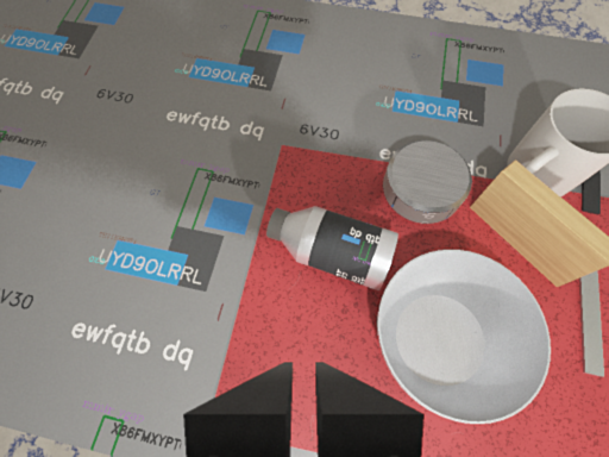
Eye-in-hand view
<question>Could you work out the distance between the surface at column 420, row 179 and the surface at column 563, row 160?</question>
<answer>approximately 0.126 m</answer>
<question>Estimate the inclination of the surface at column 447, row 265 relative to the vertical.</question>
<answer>approximately 20 deg</answer>
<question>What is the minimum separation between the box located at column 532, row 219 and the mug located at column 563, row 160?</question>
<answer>approximately 0.005 m</answer>
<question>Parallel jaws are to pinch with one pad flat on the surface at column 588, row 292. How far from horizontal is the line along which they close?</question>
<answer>approximately 88 deg</answer>
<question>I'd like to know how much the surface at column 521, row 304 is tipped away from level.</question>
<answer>approximately 77 deg</answer>
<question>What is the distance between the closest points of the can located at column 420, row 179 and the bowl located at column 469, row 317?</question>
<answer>approximately 0.053 m</answer>
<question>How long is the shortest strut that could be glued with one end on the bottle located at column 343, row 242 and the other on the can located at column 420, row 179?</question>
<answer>approximately 0.033 m</answer>
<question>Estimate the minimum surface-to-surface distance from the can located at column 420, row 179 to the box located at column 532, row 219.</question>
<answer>approximately 0.011 m</answer>
